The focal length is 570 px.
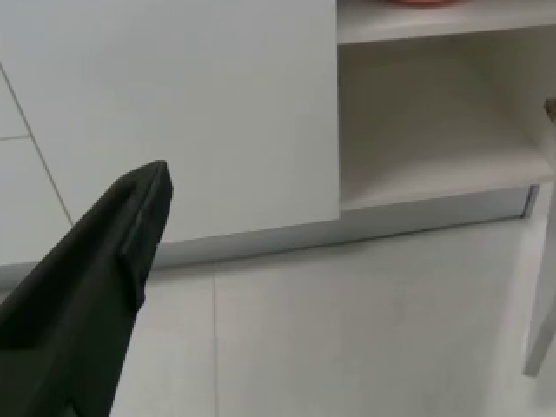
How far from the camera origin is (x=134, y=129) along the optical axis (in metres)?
0.754

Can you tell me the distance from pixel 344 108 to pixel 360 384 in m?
0.506

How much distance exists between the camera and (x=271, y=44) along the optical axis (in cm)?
69.0

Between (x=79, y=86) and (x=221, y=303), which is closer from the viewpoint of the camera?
(x=79, y=86)

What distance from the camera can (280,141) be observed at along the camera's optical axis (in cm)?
78.1

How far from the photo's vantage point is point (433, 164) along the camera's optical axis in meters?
0.938

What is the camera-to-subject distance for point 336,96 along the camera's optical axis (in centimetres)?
74.1

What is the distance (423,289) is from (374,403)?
219mm

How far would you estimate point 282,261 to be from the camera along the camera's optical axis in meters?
0.971

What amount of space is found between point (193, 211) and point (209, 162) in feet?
0.291

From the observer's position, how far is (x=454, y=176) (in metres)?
0.915

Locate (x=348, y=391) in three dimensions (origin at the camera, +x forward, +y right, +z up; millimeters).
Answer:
(788, 100, -258)

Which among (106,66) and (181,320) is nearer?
(106,66)

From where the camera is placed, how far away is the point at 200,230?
86.8 centimetres

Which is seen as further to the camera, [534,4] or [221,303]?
[221,303]

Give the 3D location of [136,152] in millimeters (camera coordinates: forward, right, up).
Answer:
(773, -182, 73)

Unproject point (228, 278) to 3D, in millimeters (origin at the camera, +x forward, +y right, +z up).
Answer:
(957, -78, -117)

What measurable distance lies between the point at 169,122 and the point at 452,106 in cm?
54.4

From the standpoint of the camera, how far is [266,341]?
0.862 m

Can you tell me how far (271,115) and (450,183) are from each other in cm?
33.6

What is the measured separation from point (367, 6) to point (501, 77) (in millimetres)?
391
